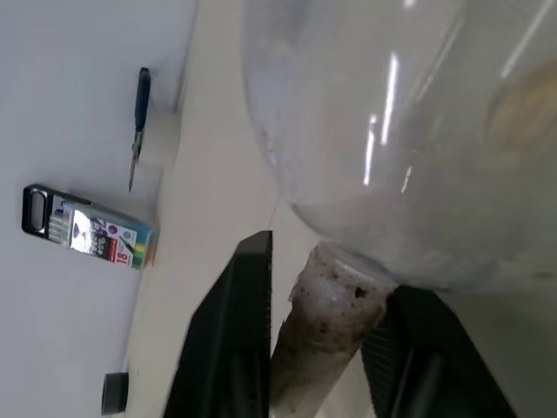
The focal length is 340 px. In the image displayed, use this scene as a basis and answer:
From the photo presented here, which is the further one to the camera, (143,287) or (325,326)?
(143,287)

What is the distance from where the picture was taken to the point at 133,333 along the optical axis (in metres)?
0.60

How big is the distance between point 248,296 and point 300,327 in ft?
0.07

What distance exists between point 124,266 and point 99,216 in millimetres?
141

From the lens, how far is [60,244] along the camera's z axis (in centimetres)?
53.3

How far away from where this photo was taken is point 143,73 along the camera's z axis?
1.543 feet

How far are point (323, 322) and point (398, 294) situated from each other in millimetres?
16

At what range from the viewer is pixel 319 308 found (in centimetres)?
7.2

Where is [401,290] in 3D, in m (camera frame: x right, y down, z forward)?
(0.026, 0.016, 0.069)

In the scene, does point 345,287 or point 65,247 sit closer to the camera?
point 345,287

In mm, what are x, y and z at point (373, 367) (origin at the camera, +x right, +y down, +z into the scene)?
(22, 35, 74)

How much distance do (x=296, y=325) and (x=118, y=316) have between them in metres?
0.66

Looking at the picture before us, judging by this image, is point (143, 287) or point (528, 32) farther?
point (143, 287)

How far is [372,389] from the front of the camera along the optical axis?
7.6 centimetres

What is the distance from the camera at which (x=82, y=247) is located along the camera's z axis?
524mm

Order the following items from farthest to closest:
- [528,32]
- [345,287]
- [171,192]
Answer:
[171,192], [528,32], [345,287]

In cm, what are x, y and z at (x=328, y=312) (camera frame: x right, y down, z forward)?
(1.1, 2.1, 7.1)

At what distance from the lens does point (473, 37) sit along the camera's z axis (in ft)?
0.42

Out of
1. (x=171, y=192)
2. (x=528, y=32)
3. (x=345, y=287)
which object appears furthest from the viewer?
(x=171, y=192)

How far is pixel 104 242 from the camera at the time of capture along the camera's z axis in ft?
1.70

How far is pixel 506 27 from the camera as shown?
0.12 m

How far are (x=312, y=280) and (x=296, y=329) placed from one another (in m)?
0.01
